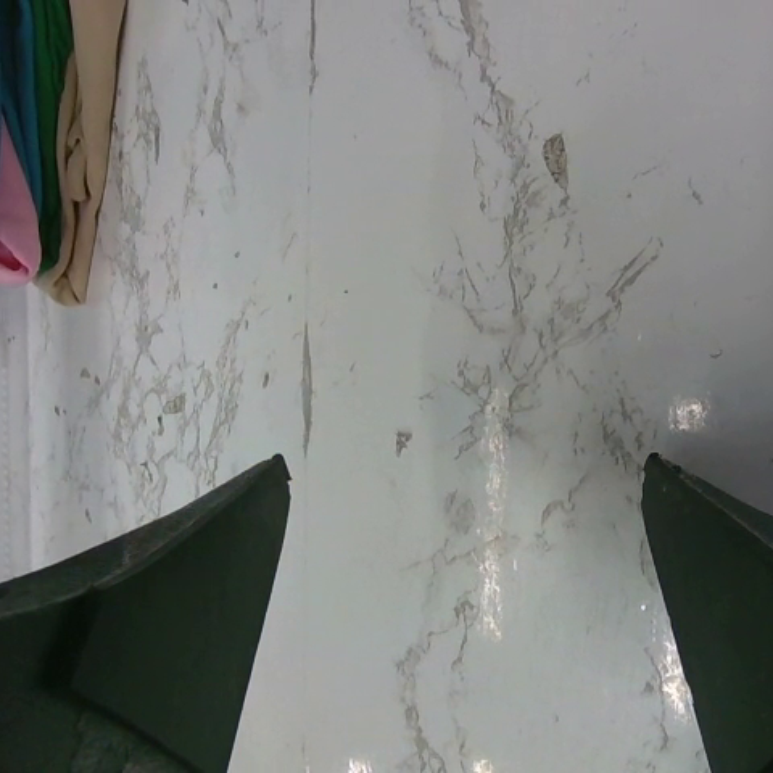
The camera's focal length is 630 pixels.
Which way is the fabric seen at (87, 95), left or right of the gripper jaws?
Left.
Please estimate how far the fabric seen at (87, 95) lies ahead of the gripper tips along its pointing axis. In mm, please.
Around 274 mm.
